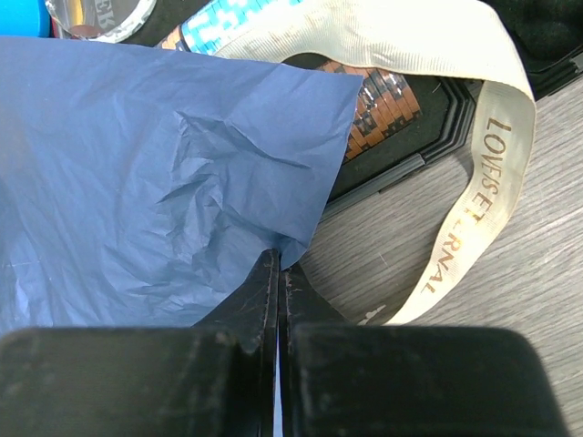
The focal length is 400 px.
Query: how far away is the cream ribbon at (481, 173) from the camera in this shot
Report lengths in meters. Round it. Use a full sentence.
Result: The distance from the camera to the cream ribbon at (481, 173) is 0.18 m.
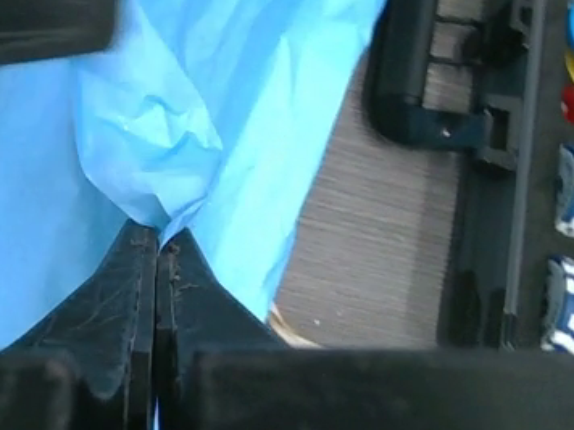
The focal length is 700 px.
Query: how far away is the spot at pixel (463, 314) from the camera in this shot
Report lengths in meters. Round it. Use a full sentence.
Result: The distance from the camera to the spot at pixel (463, 314) is 0.33 m.
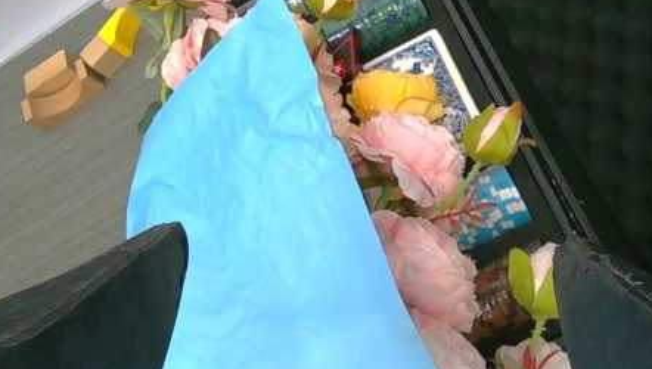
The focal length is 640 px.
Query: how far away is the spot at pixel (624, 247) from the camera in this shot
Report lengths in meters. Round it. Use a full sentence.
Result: The distance from the camera to the spot at pixel (624, 247) is 0.32 m.
